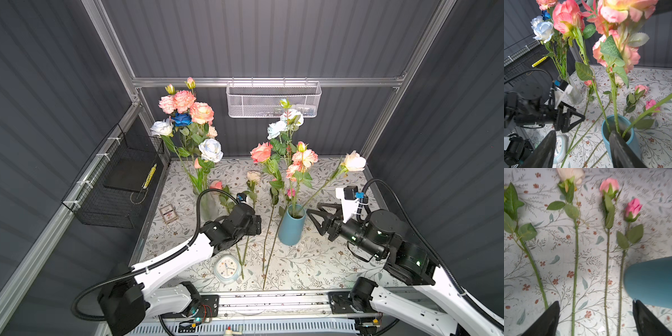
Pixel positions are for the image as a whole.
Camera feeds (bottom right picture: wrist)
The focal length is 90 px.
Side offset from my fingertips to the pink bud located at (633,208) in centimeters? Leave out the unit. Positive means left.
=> -11.7
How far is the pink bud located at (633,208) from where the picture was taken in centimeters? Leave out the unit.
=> 29.2
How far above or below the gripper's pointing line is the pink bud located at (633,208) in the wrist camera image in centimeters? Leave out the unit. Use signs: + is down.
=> -7.1
